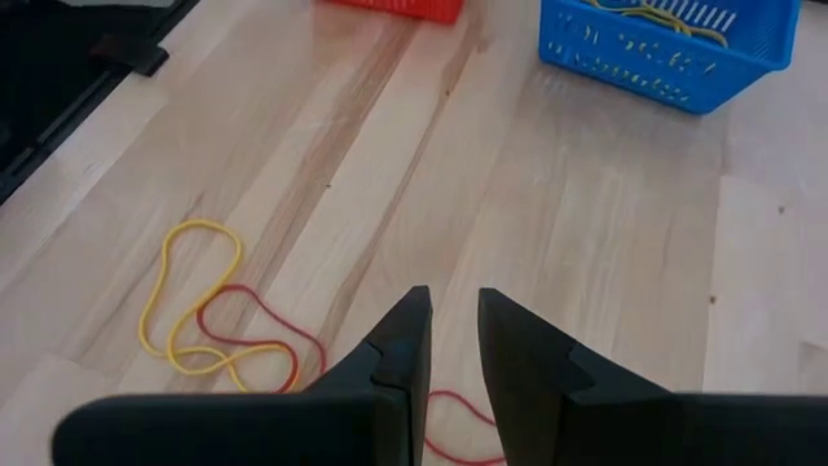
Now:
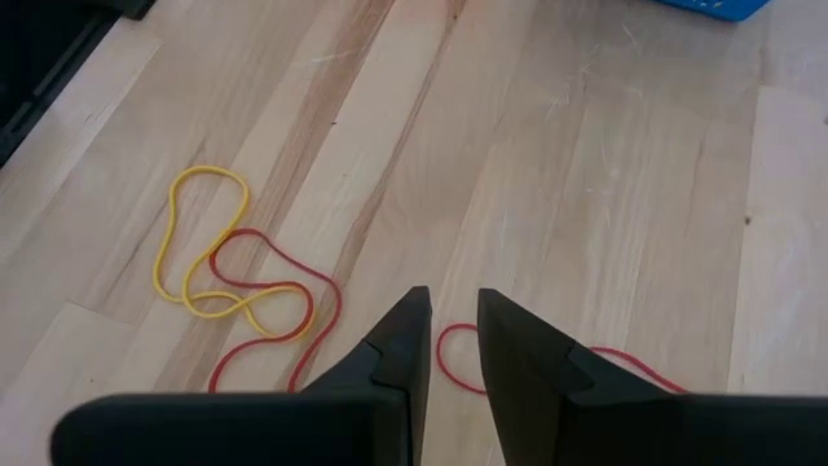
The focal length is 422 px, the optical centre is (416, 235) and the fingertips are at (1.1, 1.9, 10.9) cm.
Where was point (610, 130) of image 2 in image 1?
[587, 207]
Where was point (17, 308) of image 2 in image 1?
out of view
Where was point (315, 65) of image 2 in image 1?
[313, 130]
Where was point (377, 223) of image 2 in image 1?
[364, 285]
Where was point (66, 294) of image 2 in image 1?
[47, 342]
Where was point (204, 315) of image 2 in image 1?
[186, 371]
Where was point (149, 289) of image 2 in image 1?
[134, 340]
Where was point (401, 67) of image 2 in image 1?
[395, 137]
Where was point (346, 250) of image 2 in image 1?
[333, 311]
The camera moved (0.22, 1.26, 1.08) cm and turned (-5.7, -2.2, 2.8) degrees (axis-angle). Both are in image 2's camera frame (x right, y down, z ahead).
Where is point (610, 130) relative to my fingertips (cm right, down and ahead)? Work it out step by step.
Same point in image 1: (587, 207)
Lens distortion: small
Without the rotation = (587, 207) rotated by (5.7, 2.2, -2.8) degrees = (606, 155)
Disparity in y = 155 - 130 = 25 px
Pixels from centre = 155 - 235 = -80 px
Depth = (focal length * move down - pixels from centre * move ahead) / disparity = (422 * 1.26 - (-80) * 1.08) / 25 = (531.72 - (-86.4)) / 25 = 618.12 / 25 = 24.7 cm
Right of the camera = (x - centre x) * depth / focal length = (610 - 416) * 24.7 / 422 = 11.4 cm
Down from the camera = (y - centre y) * depth / focal length = (130 - 235) * 24.7 / 422 = -6.1 cm
Offset = (right, down, depth) - fingertips = (11.4, -6.1, 24.7) - (1.1, 1.9, 10.9) = (10.3, -8.0, 13.8) cm
Would the fingertips close on that exact spot? no
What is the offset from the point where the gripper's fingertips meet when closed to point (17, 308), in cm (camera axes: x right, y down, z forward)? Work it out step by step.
Same point in image 1: out of view, so can't triangulate
Depth by eye: about 22.3 cm
Right of the camera: about -21.3 cm
Down from the camera: about 3.9 cm
Offset = (right, down, depth) - fingertips = (-21.3, 3.9, 22.3) - (1.1, 1.9, 10.9) = (-22.4, 2.0, 11.4) cm
Would the fingertips close on that exact spot? no
